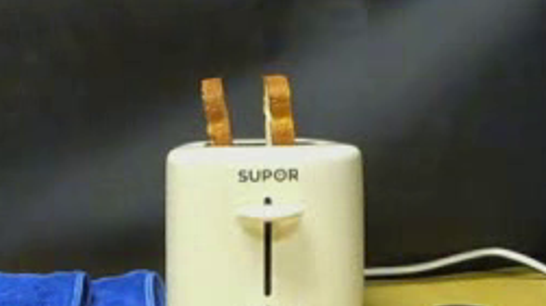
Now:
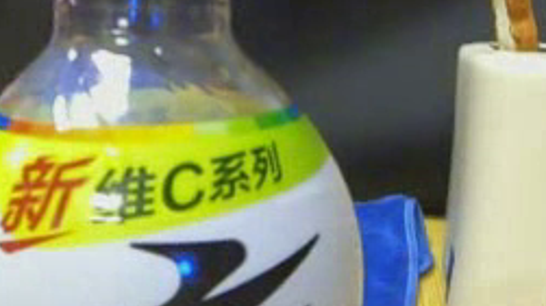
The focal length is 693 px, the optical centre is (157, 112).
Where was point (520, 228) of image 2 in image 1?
[210, 283]
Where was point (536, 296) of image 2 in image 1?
out of view
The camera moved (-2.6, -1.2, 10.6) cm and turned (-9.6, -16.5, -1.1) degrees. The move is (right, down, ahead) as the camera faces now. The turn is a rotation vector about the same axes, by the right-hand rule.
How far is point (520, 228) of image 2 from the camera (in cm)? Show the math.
Match in image 1: (210, 283)
Lens distortion: too large to triangulate
Depth by eye ~ 28.9 cm
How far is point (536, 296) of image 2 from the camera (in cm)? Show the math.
Match in image 1: out of view, so can't triangulate
Depth by eye ~ 28.3 cm
